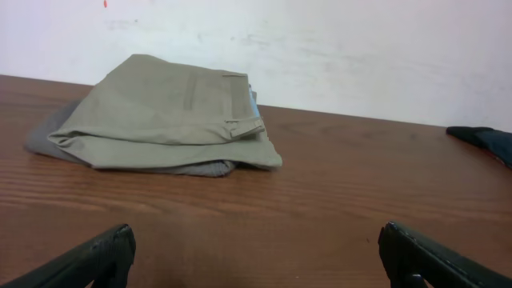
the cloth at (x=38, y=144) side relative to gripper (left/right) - left
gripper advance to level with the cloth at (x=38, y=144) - 0.234 metres
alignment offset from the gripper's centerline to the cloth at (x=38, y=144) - 0.291 metres to the left; 0.077 metres down
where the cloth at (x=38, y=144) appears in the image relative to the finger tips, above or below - above
